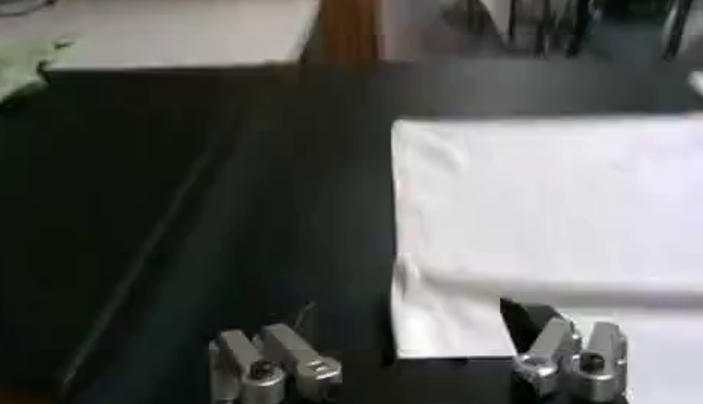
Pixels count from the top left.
Question: What's the as-the-crow-flies distance from the surface at (26,389) to the shirt near (618,217)? Use a full sentence.
Answer: The straight-line distance between the surface at (26,389) and the shirt near (618,217) is 41.9 centimetres.

Question: How far is the surface at (37,389) away from the surface at (573,35)? Use a full sentence.
Answer: The distance separating the surface at (37,389) and the surface at (573,35) is roughly 259.2 centimetres.

Question: Checking: how far is the surface at (121,14) from my camera right now? Use a full sentence.
Answer: The picture puts the surface at (121,14) at a depth of 104.5 centimetres.

Question: For the shirt near (618,217) and the surface at (282,115), whose distance to the camera is larger? Use a full sentence.
Answer: Comparing the surface at (282,115) and the shirt near (618,217), the more distant object is the surface at (282,115).

Question: The surface at (528,74) is how far from the camera? Use a full sentence.
Answer: The estimated depth of the surface at (528,74) from the camera is 62.9 centimetres.

Question: depth of the surface at (37,389)
Use a full sentence.
Answer: From the viewpoint of this photo, the surface at (37,389) is 30.6 centimetres away.

Question: Along the camera's optical axis, how much farther is the surface at (573,35) than the surface at (621,230)? Use a full sentence.
Answer: The surface at (573,35) is farther from the camera than the surface at (621,230) by 199.3 centimetres.

Question: Tell me the distance between the camera and the surface at (26,389). Use a full sentence.
Answer: The depth of the surface at (26,389) is 30.6 centimetres.

